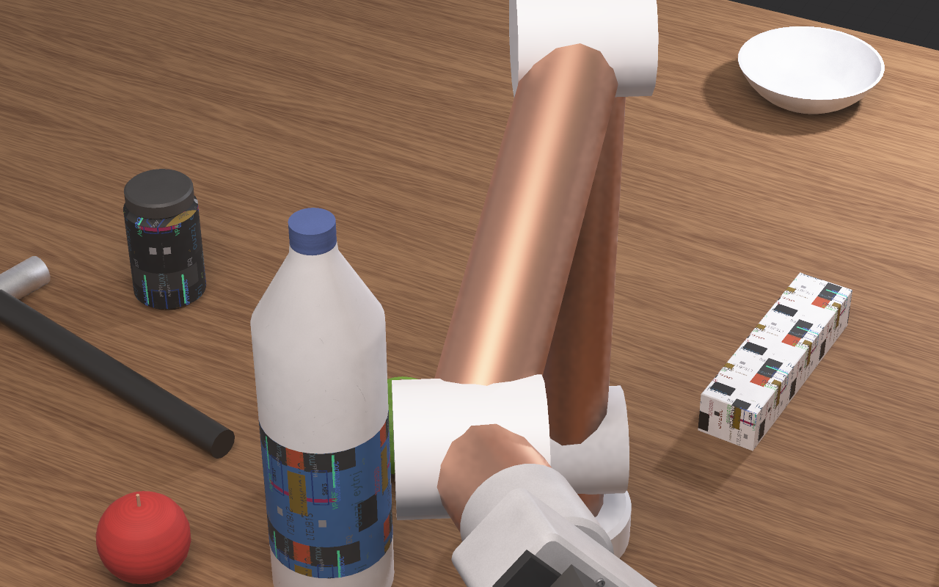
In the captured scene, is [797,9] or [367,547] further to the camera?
[797,9]

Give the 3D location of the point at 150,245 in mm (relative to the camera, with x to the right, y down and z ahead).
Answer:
(-265, -40, 1638)

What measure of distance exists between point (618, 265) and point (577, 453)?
39.1 cm

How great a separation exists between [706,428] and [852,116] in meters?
0.51

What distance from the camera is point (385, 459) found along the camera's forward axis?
4.416ft

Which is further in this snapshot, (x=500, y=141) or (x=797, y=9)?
(x=797, y=9)

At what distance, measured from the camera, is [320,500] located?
132.9 cm

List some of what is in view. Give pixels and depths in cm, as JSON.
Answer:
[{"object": "bottle", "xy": [323, 416], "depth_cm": 128.4}, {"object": "box", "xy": [774, 361], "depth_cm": 156.6}]

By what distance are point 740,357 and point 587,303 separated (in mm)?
312

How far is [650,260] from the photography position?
174.1 cm

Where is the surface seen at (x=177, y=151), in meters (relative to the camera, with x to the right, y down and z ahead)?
(-0.278, -0.135, 1.885)

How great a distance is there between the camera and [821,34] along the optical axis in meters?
1.99

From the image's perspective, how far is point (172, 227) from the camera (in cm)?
163.0

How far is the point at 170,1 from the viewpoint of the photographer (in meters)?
2.12

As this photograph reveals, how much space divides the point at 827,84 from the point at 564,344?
761 mm

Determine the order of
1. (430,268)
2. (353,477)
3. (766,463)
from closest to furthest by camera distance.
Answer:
(353,477) < (766,463) < (430,268)

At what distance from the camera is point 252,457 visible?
60.38 inches

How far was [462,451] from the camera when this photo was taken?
103.7 cm
